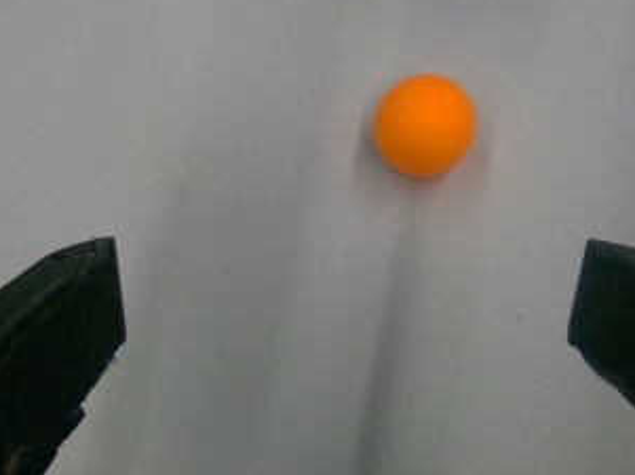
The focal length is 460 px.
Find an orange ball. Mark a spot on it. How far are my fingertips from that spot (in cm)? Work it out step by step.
Where the fingertips would meet: at (344, 254), depth ≈ 11.4 cm
Orange ball: at (425, 121), depth ≈ 17.0 cm
Forward = object depth - fingertip depth = 17.0 - 11.4 = 5.6 cm
Right of the fingertips ≈ 3.5 cm
Down from the fingertips ≈ -4.6 cm
Straight-line distance = √(forward² + right² + down²) = √(5.6² + 3.5² + (-4.6)²) = 8.0 cm
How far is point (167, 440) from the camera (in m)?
0.205
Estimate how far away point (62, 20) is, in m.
0.273
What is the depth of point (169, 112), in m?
0.241
